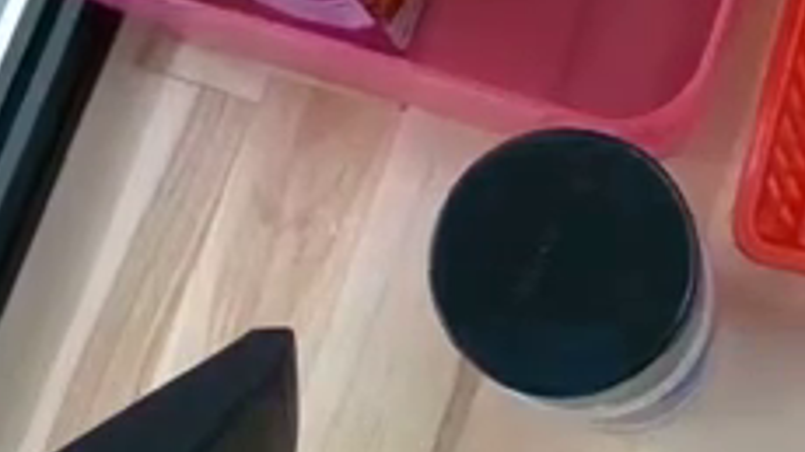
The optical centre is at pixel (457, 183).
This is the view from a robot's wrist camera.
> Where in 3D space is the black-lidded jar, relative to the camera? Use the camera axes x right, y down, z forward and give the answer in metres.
[0.017, 0.014, 0.182]
